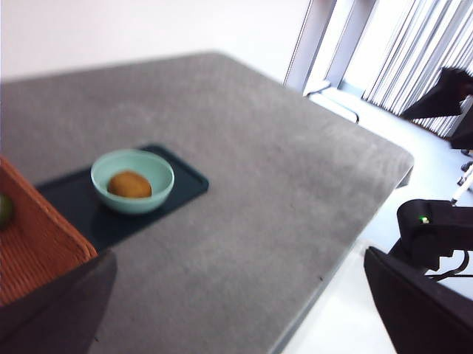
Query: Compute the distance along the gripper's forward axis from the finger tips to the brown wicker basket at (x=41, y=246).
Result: 0.25 metres.
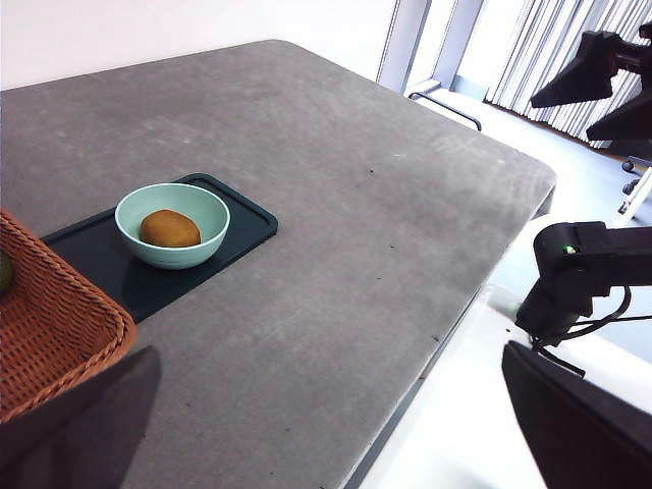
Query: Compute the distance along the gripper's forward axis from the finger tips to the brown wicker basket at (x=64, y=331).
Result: 0.26 metres.
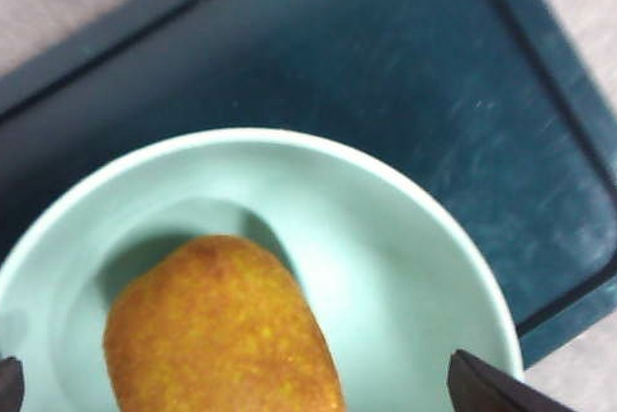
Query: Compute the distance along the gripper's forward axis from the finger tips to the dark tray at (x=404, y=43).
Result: 0.09 metres.
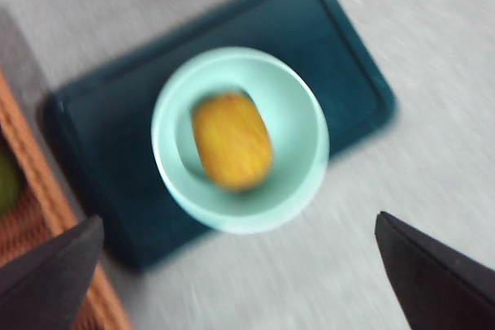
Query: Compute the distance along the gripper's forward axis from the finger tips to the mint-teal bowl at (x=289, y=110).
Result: 0.17 metres.
